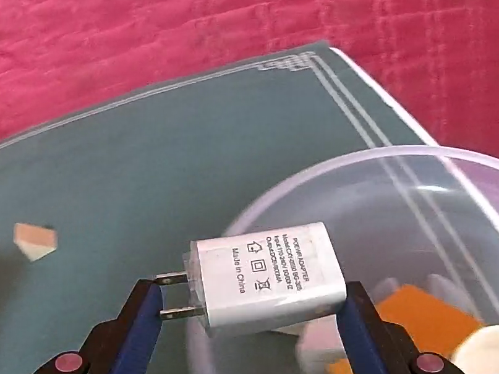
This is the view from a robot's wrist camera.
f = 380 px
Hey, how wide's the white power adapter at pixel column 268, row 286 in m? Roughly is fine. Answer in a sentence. The real-world width of the white power adapter at pixel column 268, row 286 is close to 0.03 meters.
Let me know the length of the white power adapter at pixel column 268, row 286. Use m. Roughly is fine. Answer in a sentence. The object referred to as the white power adapter at pixel column 268, row 286 is roughly 0.05 meters long.
